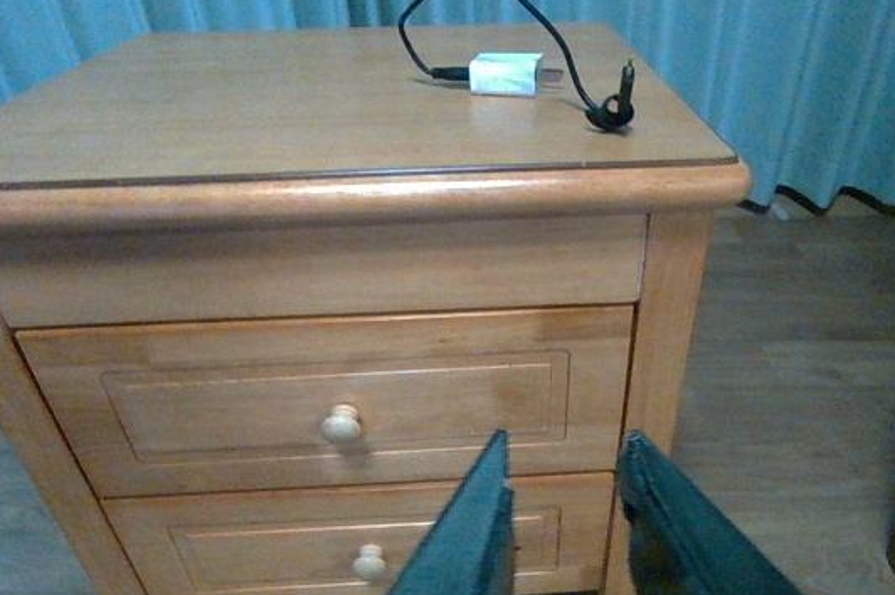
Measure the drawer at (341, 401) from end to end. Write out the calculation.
Physical size ~ 38.0 cm
Endpoints: (54, 414), (622, 389)
Size in the image = sqrt((622 - 54)**2 + (414 - 389)**2) = 569 px
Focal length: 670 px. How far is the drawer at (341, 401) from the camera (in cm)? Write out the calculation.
Depth = focal length * physical size / size in the image = 670 * 38.0 / 569 = 44.7 cm
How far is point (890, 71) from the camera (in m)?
1.334
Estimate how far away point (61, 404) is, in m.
0.437
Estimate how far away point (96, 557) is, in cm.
52.0
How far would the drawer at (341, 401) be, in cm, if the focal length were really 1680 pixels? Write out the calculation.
Depth = focal length * physical size / size in the image = 1680 * 38.0 / 569 = 112.2 cm
